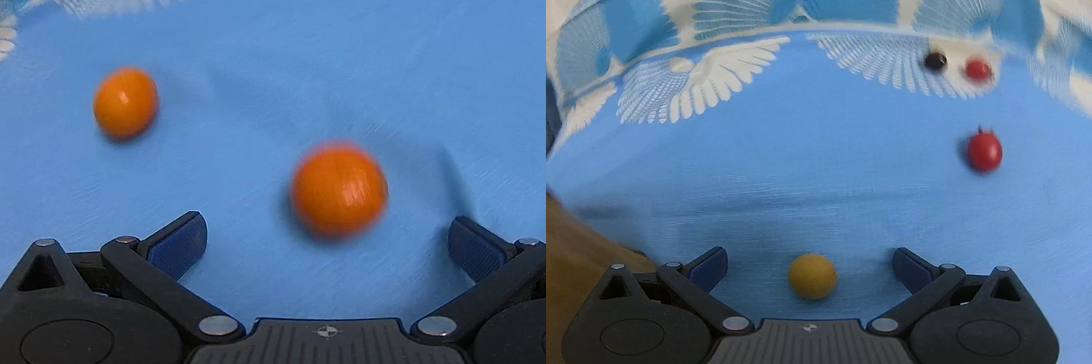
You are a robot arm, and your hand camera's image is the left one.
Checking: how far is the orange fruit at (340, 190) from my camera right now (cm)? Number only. 13.2
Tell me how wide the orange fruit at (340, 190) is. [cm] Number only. 3.8
